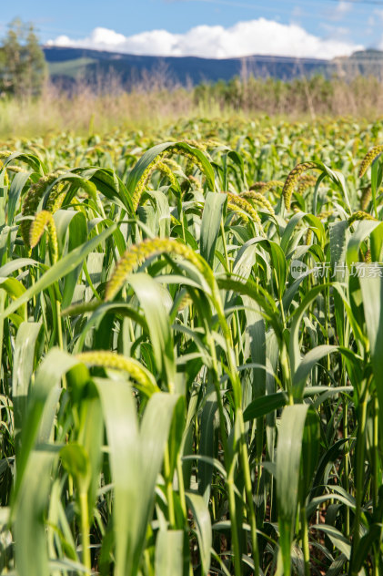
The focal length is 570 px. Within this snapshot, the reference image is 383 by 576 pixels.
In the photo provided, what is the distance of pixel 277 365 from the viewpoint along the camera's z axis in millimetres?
1293

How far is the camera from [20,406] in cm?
89

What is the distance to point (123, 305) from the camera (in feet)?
2.37

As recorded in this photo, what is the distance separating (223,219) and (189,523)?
885 mm

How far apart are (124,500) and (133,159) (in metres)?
3.80

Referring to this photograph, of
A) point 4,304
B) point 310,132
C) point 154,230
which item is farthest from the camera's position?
point 310,132

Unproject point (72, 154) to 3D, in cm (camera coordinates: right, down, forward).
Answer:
(-134, -150, 638)

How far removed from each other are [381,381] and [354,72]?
16.8 m

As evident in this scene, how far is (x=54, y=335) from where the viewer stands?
1.13m

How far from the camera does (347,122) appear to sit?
9.23 metres

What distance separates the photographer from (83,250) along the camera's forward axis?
30.2 inches

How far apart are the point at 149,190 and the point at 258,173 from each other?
10.5ft

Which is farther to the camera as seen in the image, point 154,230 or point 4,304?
point 154,230

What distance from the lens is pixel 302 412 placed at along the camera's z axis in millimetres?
829

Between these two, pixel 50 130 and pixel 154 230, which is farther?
pixel 50 130

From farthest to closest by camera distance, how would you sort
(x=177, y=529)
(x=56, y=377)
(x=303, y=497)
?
(x=303, y=497) > (x=177, y=529) > (x=56, y=377)

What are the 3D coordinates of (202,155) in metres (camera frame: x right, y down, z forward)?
(0.02, -0.26, 1.10)

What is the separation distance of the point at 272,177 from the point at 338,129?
154 inches

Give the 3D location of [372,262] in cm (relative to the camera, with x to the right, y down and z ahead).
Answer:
(34, -5, 106)

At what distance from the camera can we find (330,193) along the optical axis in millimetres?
3144

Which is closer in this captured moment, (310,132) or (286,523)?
(286,523)

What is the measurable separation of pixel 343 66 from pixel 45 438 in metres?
17.0

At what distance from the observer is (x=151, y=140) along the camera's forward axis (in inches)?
219
